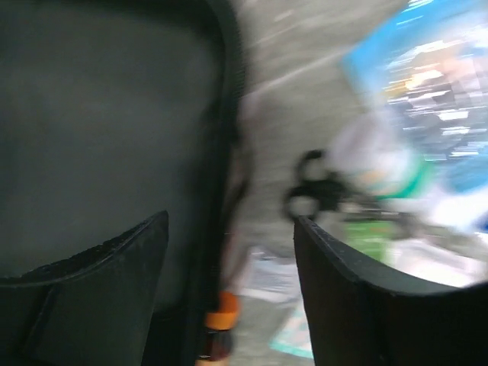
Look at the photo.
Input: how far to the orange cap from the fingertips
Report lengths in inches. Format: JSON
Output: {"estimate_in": 4.7}
